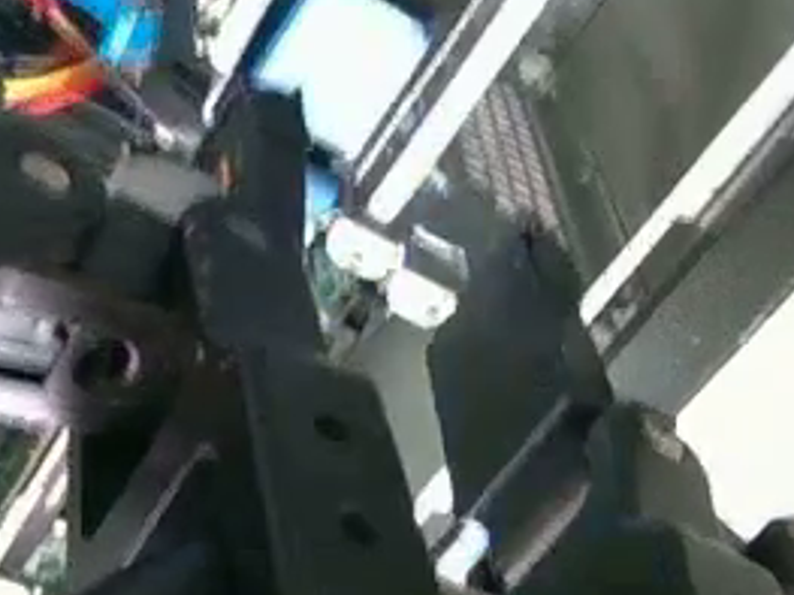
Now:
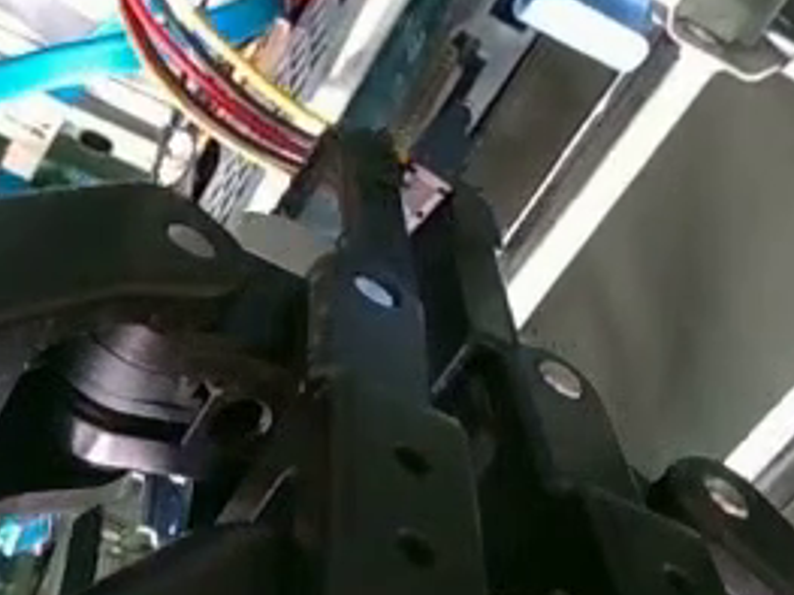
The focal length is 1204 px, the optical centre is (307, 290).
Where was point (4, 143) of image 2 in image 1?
out of view
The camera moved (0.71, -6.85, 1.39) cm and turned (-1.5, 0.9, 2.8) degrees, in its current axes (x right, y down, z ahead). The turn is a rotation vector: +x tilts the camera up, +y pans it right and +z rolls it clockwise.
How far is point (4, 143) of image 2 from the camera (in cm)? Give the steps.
In image 1: out of view, so can't triangulate
Depth by eye ≈ 27.1 cm
